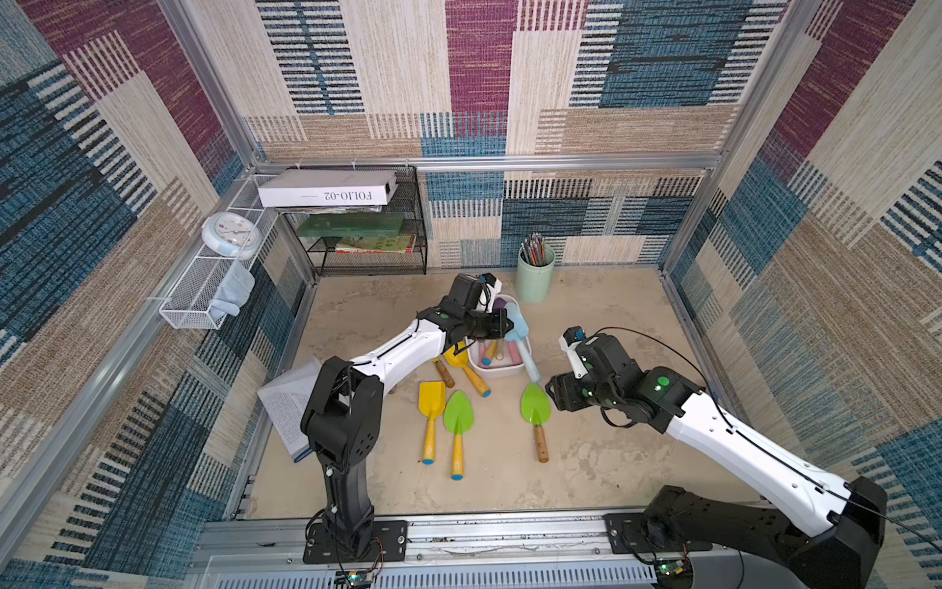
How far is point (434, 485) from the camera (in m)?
0.823
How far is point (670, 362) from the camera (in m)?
1.009
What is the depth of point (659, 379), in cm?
53.6
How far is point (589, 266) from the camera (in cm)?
127.2
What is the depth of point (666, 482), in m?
0.825
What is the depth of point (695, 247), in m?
1.118
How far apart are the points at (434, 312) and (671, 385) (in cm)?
40.3
